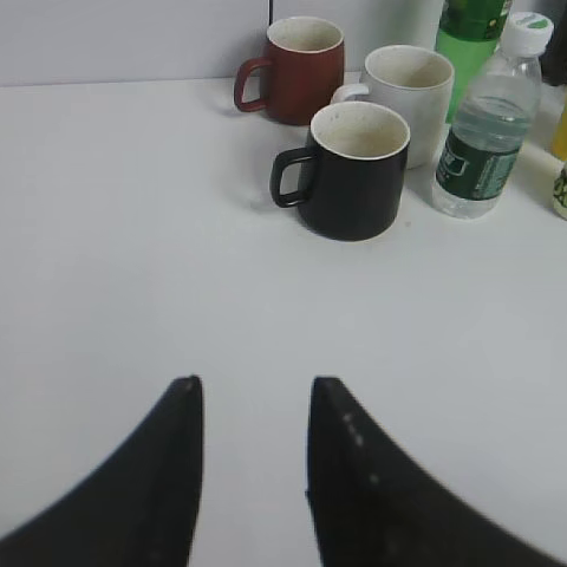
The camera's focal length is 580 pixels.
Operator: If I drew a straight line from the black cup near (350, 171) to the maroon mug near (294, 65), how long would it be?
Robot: 0.18 m.
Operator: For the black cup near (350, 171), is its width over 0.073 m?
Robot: Yes.
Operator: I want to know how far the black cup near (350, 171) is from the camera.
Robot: 0.45 m.
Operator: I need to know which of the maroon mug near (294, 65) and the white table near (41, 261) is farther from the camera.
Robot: The maroon mug.
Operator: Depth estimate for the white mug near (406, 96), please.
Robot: 0.52 m.
